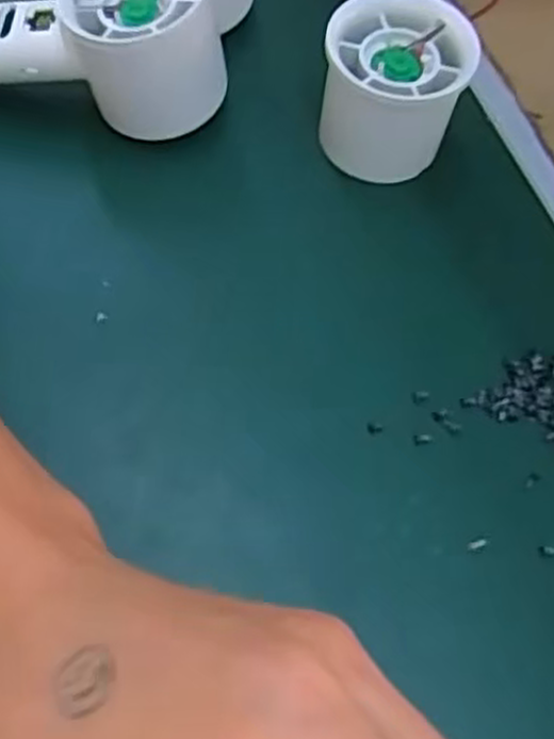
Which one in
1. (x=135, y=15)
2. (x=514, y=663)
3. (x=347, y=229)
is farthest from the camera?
(x=347, y=229)

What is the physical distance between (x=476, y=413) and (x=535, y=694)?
0.092 meters

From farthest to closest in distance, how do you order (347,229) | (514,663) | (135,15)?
(347,229) > (135,15) > (514,663)

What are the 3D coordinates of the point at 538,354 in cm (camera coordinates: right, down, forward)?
(9.5, -0.6, 31.3)

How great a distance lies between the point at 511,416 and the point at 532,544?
0.046 meters

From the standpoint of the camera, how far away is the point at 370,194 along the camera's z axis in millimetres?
349

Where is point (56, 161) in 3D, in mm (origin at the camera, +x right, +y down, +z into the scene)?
(-92, -87, 348)

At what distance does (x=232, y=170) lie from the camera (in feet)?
1.179

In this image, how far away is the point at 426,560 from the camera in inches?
10.94

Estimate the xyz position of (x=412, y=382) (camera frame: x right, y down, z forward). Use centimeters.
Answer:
(4.8, 0.4, 30.5)

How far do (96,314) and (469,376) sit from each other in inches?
5.44

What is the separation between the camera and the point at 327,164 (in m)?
0.354

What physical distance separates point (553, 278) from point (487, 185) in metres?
0.048

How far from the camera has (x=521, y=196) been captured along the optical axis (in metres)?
0.343

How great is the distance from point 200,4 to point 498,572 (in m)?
0.220

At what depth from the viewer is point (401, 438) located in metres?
0.296

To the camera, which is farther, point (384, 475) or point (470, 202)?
point (470, 202)

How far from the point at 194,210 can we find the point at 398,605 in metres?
0.175

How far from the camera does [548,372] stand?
310 mm

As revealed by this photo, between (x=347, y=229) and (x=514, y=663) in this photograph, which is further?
(x=347, y=229)

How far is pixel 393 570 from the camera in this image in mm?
277

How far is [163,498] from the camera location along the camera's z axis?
28.0 centimetres
